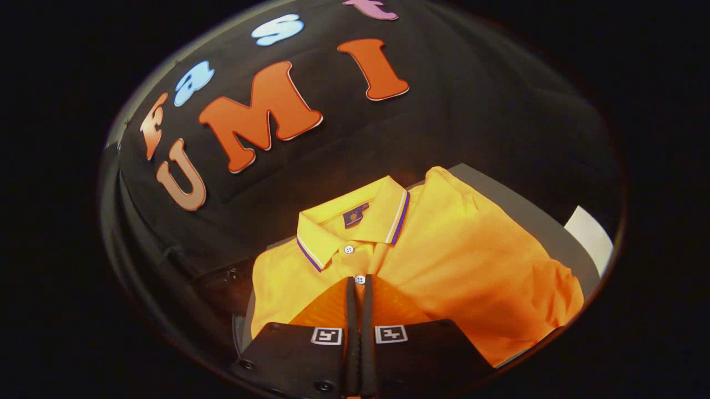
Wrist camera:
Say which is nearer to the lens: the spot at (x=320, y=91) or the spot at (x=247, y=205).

the spot at (x=320, y=91)

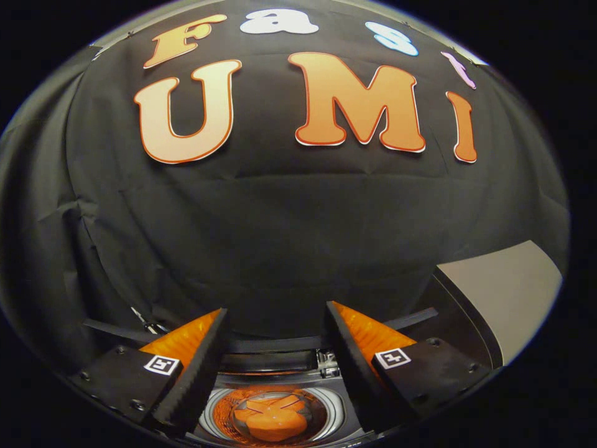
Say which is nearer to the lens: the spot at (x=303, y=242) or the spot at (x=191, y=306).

the spot at (x=303, y=242)

